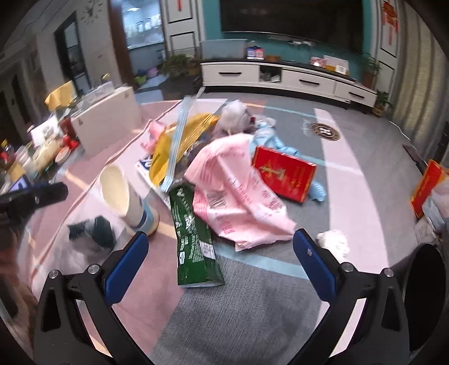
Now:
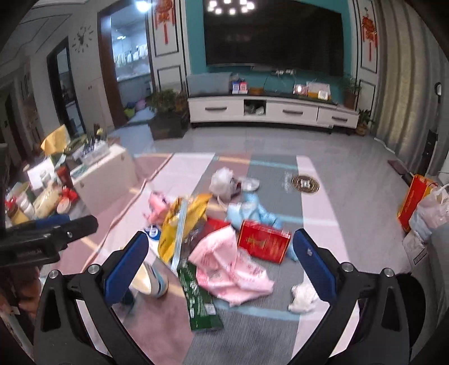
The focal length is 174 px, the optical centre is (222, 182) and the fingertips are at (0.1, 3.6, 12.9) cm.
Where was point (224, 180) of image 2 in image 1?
[236, 110]
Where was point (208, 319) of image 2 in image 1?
[203, 266]
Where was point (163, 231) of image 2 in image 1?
[158, 145]
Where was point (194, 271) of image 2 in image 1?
[192, 199]
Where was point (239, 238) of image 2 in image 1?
[253, 162]
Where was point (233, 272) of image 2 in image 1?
[244, 192]
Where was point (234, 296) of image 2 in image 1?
[243, 234]
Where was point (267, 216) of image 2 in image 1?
[286, 148]
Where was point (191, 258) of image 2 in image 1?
[188, 173]
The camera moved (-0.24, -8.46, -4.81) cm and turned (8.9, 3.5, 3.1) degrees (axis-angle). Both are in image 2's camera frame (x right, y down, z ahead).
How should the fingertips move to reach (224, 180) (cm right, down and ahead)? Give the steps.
In image 1: (236, 110)
Lens distortion: too large to triangulate
Depth by eye ≈ 38.1 cm
Right of the camera = (x - centre x) · depth / focal length = (224 - 222) · 38.1 / 174 = 0.4 cm
Down from the camera = (y - centre y) · depth / focal length = (180 - 182) · 38.1 / 174 = -0.4 cm
From the fingertips = (right, down, depth) - fingertips = (0.4, -0.4, 38.1) - (0.1, 3.6, 12.9) = (0.3, -4.0, 25.2) cm
Between the fingers? no
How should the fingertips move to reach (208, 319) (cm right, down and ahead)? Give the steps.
In image 1: (203, 266)
Lens distortion: too large to triangulate
Depth by eye ≈ 18.0 cm
Right of the camera ≈ -2.0 cm
Down from the camera ≈ 18.5 cm
From the fingertips = (right, down, depth) - fingertips = (-2.0, 18.5, 18.0) - (0.1, 3.6, 12.9) = (-2.1, 14.9, 5.1) cm
Between the fingers? no
